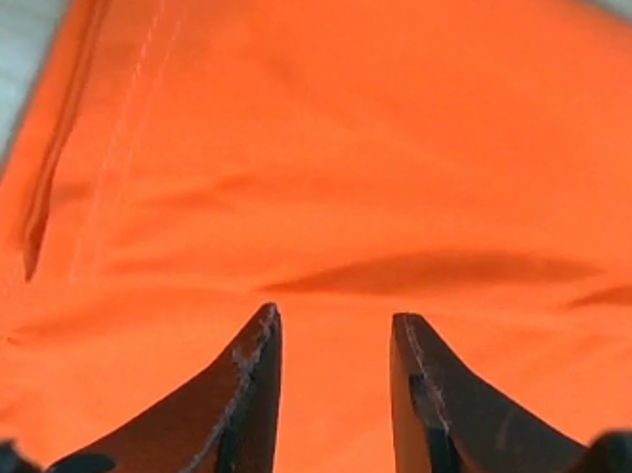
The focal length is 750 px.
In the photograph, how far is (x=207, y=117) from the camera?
0.195 m

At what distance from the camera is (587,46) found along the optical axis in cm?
21.9

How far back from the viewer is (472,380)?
4.05 inches

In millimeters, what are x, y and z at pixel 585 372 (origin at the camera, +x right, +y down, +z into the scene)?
(119, 60, 326)

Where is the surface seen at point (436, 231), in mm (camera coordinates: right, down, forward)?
(40, -2, 244)

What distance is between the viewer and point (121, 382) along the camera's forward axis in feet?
0.794

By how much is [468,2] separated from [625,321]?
0.173m

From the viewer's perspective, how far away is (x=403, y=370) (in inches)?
4.33

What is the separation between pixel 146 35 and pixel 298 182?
0.061 metres

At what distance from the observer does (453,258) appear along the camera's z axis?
0.255 m

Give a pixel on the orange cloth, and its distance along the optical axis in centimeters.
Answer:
(470, 147), 22.8 centimeters

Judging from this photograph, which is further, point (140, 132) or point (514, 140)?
point (514, 140)

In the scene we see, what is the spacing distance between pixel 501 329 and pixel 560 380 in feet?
0.191

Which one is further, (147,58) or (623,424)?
(623,424)

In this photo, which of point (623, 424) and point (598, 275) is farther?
point (623, 424)

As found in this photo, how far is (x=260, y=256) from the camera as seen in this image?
8.98 inches

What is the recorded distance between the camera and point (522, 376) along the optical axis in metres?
0.312

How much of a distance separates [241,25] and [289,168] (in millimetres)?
45
